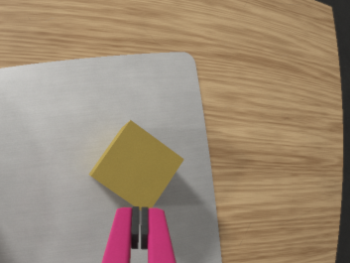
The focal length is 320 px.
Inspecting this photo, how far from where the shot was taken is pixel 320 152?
27.9 centimetres

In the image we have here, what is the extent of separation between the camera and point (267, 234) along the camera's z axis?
0.253m

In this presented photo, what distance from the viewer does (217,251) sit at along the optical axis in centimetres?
23.8

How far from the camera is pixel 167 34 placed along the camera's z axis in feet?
0.803

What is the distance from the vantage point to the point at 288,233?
26.0 centimetres

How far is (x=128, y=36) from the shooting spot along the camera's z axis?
0.772 ft

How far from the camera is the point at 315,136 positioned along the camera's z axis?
0.278 meters

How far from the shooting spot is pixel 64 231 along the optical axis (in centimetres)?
20.6

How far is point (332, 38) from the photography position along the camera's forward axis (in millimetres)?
301

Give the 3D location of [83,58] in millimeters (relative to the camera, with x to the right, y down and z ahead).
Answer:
(-66, -53, 223)
